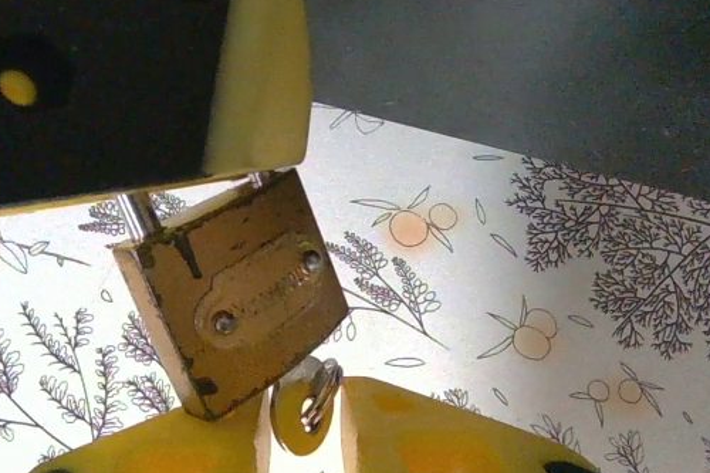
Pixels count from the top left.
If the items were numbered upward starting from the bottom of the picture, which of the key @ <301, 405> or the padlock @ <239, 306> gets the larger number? The padlock
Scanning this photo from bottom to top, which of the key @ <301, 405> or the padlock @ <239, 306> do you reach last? The padlock
